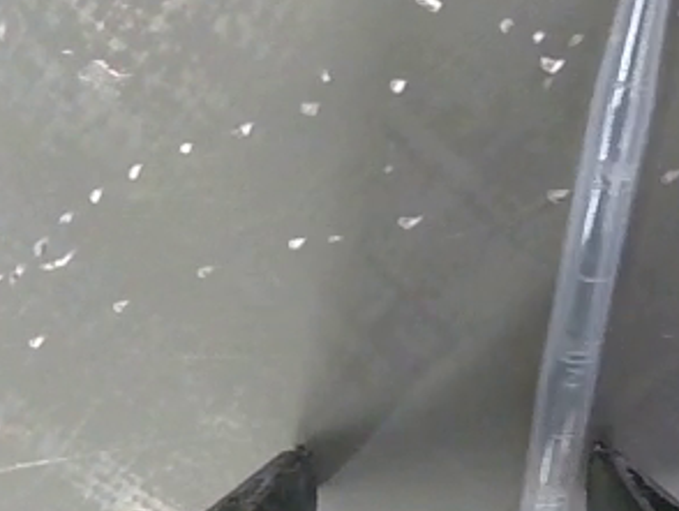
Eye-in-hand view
How much more distant than point <469, 24> is point <116, 486>?
4.3 cm
Report the depth value at point <257, 426>.
14.8 cm
How far away from the viewer does point <677, 438> sit?
13.8 cm
i need the depth for point <509, 419>
14.1 cm
Point <19, 250> is how far from the camera?
14.0 cm
Point <31, 121> is how far from the camera?
13.1 cm
What is the distance between point <509, 419> and point <31, 121>, measured point to point?
8.1 cm
